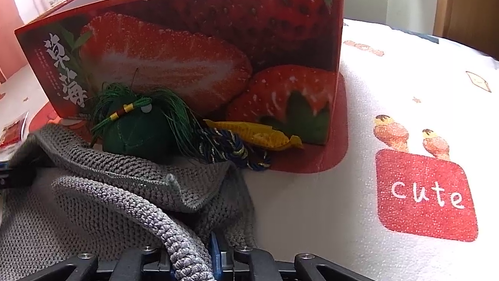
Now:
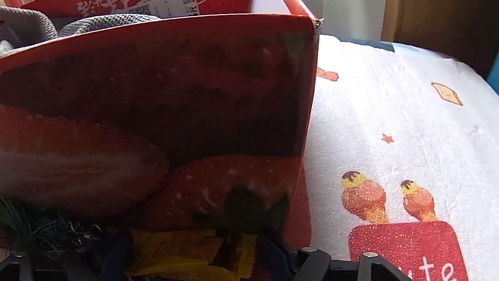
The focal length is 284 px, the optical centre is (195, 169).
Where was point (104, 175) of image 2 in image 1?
[205, 77]
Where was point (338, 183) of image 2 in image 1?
[372, 120]
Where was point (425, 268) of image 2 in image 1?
[436, 189]
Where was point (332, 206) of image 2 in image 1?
[365, 133]
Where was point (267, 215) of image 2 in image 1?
[314, 120]
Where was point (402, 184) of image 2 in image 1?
[423, 130]
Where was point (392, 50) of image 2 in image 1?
[436, 42]
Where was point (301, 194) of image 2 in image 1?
[342, 123]
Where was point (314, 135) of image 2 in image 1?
[357, 89]
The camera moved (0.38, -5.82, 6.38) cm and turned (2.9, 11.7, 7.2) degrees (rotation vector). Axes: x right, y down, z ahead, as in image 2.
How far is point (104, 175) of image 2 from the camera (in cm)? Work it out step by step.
In image 1: (205, 77)
Lens distortion: small
With the camera's turn undone = (205, 77) rotated by (-2.9, -11.7, -7.2) degrees = (136, 94)
Parallax in y = 94 - 175 = -81 px
Pixels from centre = 94 - 169 = -75 px
Depth = (focal length * move down - pixels from centre * move ahead) / parallax = (284 * (-5.82) - (-75) * 6.38) / (-81) = (-1652.88 - (-478.5)) / (-81) = -1174.38 / (-81) = 14.5 cm
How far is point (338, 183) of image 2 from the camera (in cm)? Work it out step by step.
In image 1: (372, 120)
Lens distortion: too large to triangulate
Depth by eye ~ 18.3 cm
